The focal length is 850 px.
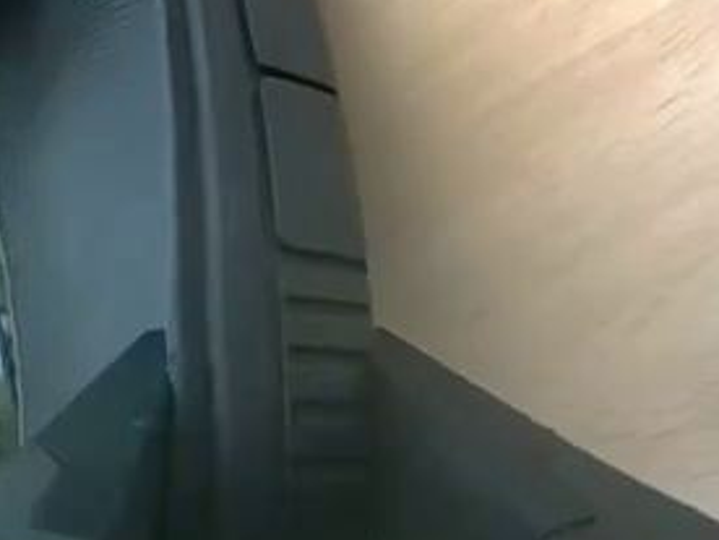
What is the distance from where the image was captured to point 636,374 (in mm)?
117

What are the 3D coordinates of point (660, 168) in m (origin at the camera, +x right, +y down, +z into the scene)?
(0.037, -0.013, 0.114)

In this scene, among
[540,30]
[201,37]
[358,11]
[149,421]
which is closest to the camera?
[149,421]

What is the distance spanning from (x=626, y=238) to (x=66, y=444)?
0.078 m

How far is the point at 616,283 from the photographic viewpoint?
0.389ft

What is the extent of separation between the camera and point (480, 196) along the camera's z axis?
13.2cm

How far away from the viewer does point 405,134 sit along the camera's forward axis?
0.462 ft

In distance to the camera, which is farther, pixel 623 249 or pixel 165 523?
pixel 623 249

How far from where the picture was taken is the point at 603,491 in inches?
2.81

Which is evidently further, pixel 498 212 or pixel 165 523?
pixel 498 212

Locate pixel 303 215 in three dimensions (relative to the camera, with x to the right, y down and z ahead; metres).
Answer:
(-0.007, -0.006, 0.098)

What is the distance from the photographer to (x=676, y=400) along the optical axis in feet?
0.376

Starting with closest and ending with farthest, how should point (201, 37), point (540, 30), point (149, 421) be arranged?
point (149, 421)
point (201, 37)
point (540, 30)

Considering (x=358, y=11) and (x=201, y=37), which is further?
(x=358, y=11)

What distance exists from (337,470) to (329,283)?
2.0 centimetres

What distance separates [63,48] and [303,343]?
97mm

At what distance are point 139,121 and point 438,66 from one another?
0.049m

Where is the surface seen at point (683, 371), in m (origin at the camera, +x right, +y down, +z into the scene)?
(0.038, 0.012, 0.114)

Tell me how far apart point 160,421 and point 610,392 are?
0.213 feet

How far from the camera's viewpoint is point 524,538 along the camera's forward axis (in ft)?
0.225

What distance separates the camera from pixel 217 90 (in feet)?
0.325

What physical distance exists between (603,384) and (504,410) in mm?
40

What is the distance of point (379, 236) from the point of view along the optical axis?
0.145m
